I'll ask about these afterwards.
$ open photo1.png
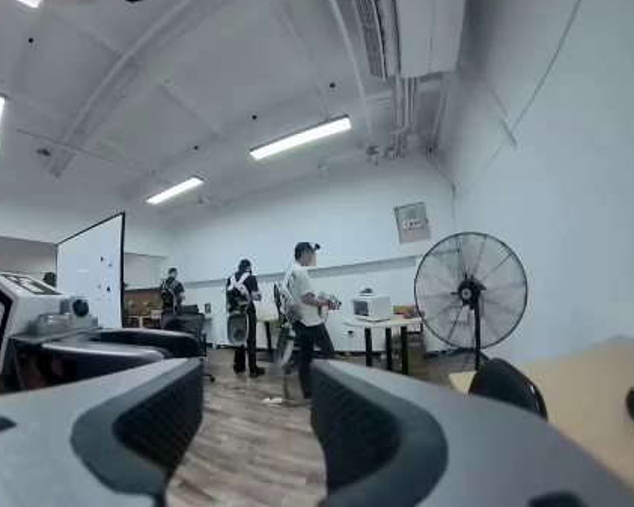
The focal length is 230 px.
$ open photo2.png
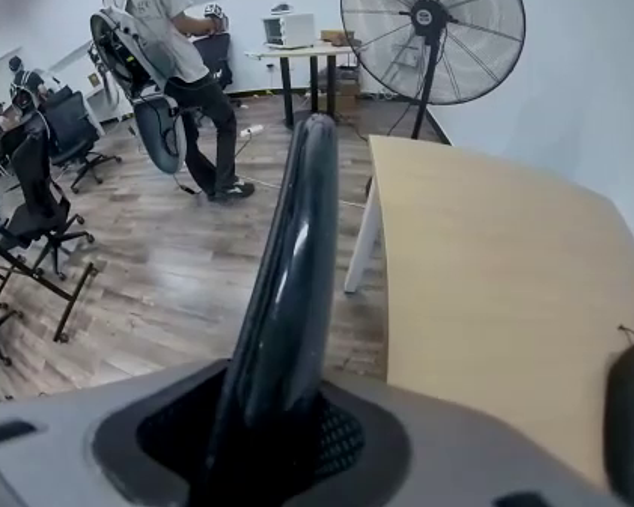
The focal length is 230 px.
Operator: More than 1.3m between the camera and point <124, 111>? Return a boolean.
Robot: True
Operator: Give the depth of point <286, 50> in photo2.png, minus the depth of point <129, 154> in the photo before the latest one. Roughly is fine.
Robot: -1.2m
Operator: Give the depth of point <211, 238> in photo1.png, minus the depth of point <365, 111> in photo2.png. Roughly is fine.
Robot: 2.1m
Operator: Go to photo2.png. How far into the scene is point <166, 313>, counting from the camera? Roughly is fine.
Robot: Roughly 1.0m
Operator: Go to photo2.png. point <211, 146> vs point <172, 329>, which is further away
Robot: Point <211, 146>
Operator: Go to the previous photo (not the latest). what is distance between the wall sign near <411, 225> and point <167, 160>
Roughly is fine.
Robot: Roughly 4.1m
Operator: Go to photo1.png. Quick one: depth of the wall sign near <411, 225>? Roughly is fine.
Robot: Roughly 3.6m
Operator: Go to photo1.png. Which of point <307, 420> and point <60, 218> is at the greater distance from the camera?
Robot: Point <60, 218>
